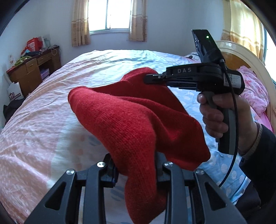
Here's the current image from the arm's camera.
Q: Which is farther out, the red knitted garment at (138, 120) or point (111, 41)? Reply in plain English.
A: I'd go with point (111, 41).
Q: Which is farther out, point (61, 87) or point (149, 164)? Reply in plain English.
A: I'd go with point (61, 87).
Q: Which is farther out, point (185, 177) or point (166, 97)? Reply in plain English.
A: I'd go with point (166, 97).
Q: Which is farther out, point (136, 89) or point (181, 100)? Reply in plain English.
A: I'd go with point (181, 100).
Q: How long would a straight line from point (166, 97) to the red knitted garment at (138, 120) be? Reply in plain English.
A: ~110 mm
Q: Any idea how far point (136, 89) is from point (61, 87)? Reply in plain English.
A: 373 mm
